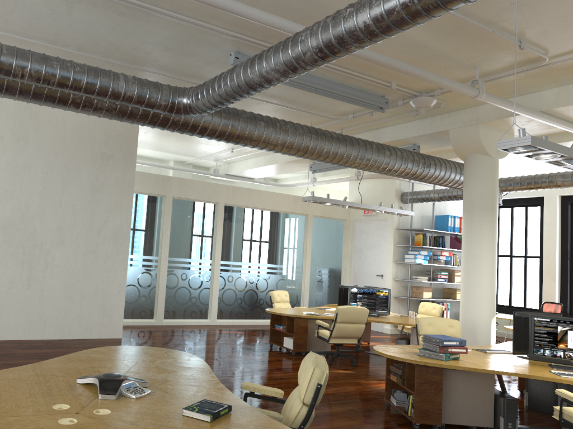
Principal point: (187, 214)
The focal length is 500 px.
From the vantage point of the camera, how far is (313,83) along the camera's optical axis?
7.21m

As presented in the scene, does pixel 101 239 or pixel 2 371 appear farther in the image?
pixel 101 239

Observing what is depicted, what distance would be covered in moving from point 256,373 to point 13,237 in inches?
183

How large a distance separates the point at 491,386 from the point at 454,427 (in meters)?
0.60

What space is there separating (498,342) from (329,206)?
5494 millimetres

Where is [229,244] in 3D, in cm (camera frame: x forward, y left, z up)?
(1259, -106, -77)

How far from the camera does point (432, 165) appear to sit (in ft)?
29.2

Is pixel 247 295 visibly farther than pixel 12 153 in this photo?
Yes

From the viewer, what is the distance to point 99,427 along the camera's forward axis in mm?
2611

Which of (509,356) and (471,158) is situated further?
(471,158)

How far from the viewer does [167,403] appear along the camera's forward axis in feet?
10.2

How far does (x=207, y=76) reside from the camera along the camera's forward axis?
7.67 meters

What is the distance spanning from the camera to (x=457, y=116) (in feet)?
27.5

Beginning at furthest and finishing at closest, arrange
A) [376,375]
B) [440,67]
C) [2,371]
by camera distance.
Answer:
1. [376,375]
2. [440,67]
3. [2,371]

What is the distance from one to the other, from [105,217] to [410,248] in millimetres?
8381

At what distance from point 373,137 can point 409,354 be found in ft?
18.1

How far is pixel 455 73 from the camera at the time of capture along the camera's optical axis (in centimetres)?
686

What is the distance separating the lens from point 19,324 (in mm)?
8573

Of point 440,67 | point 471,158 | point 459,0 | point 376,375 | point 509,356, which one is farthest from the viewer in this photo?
point 471,158

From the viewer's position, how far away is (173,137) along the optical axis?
11.8m

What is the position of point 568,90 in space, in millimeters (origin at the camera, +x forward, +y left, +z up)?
(6959, -5341, 1746)

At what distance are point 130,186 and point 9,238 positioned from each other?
2.44 meters

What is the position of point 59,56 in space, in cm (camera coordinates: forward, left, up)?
(727, 187, 232)
